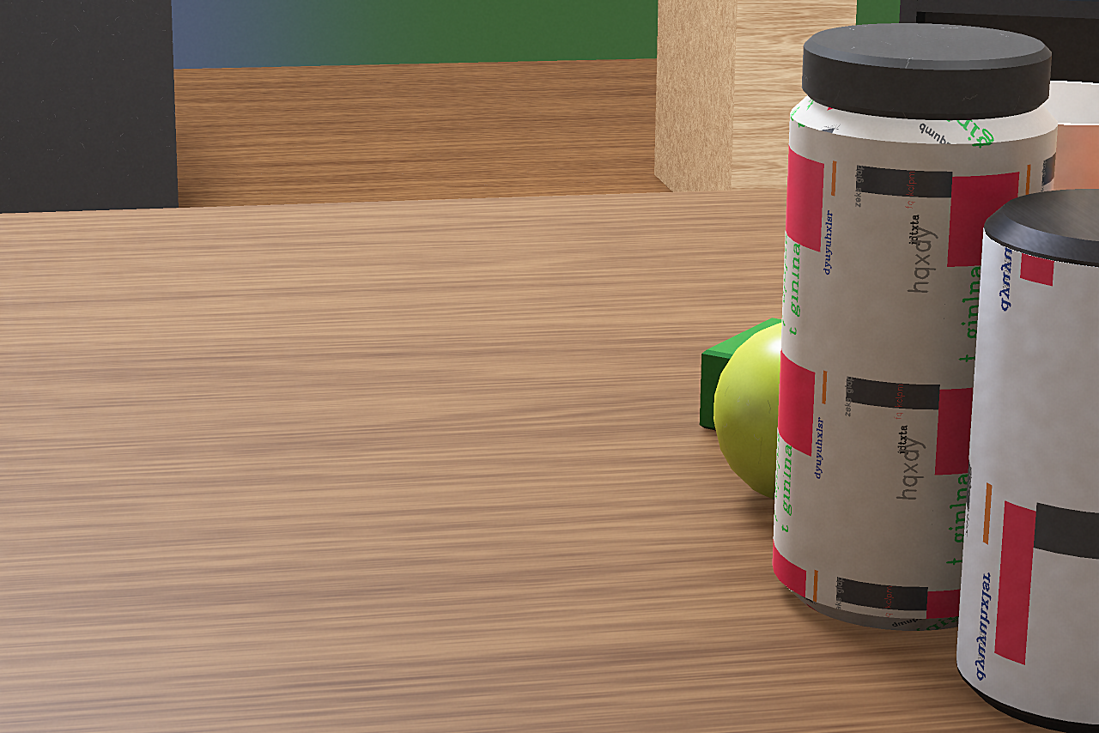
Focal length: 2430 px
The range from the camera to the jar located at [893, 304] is 615 mm.
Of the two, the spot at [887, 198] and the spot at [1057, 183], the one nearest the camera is the spot at [887, 198].
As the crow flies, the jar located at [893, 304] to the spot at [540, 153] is 3752 mm.
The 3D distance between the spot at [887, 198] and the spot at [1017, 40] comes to 61 mm.
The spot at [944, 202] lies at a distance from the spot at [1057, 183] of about 264 mm.
